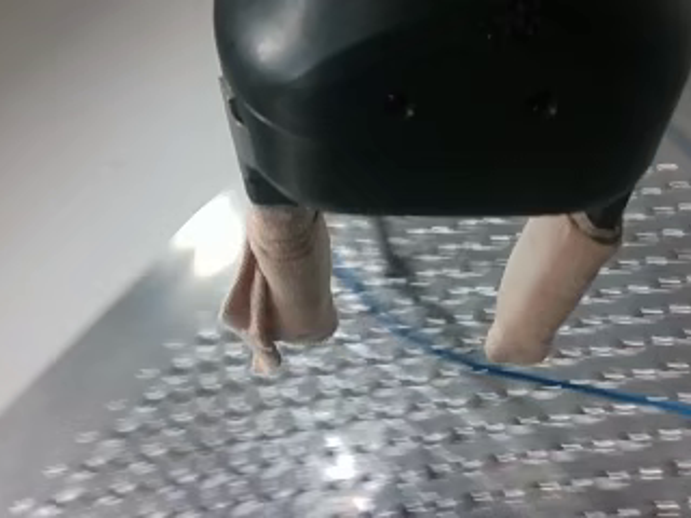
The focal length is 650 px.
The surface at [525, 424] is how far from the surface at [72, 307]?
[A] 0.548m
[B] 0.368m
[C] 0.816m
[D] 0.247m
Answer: D
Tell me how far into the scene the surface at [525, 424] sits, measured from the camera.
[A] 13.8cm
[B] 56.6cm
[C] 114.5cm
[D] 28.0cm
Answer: D
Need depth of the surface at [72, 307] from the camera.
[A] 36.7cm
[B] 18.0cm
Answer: A
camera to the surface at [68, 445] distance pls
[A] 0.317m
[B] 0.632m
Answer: A
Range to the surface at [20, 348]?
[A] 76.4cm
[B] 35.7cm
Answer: B
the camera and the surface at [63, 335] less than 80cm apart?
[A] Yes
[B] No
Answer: A
